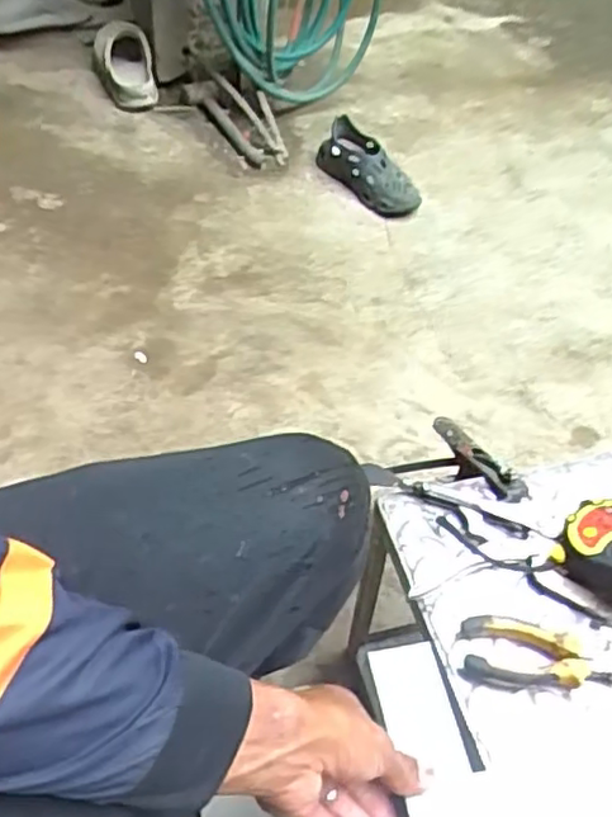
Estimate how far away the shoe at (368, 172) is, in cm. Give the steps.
Opposite edges: (328, 137), (416, 210)
Actual span across the line of sight ≈ 23.6 cm
Span in the image = √((416 − 328)² + (210 − 137)²) = 114 px
Focal length ≈ 770 px
Distance from the camera = focal length × actual span / span in the image = 770 × 23.6 / 114 = 159.4 cm
